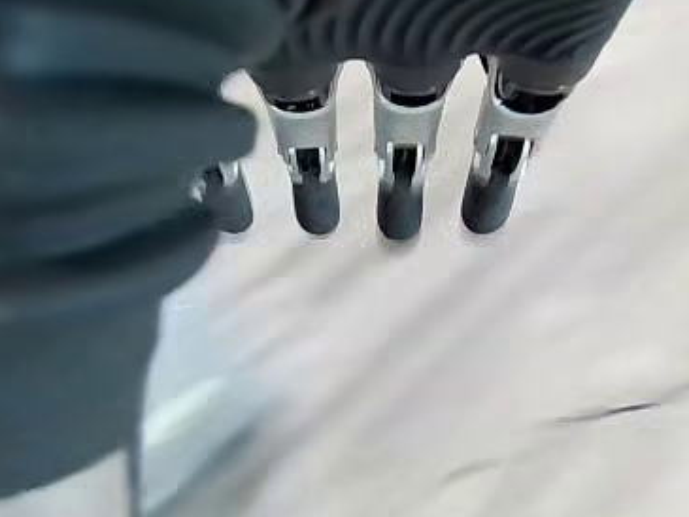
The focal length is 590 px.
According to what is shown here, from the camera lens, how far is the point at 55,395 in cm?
5.5

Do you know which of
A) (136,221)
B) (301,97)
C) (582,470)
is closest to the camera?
(136,221)

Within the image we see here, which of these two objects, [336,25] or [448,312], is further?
[448,312]

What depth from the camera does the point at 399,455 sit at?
0.61 meters

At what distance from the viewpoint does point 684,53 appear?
74.3 cm

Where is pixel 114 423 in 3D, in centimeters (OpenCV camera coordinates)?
(-2.4, 1.7, 6.1)

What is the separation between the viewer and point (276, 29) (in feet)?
0.22

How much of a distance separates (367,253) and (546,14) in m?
0.52

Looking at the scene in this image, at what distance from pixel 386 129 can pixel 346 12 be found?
0.09 m

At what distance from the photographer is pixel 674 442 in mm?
537

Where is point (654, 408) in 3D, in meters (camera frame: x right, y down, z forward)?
(0.301, 0.145, 0.558)

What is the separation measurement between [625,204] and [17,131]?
2.338 feet

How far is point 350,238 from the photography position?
0.59 m

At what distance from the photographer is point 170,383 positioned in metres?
0.49

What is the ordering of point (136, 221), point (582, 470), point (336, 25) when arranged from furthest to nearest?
point (582, 470) > point (336, 25) > point (136, 221)

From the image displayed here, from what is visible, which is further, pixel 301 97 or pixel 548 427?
pixel 548 427

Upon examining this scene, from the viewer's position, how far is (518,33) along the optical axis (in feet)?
0.30

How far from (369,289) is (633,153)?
354 millimetres

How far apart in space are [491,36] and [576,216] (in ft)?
2.11

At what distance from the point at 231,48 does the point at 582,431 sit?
0.59 metres

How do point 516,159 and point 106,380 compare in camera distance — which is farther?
point 516,159

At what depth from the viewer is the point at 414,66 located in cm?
9.5

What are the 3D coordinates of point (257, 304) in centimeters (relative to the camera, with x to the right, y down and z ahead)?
(-7.3, 3.9, 50.6)
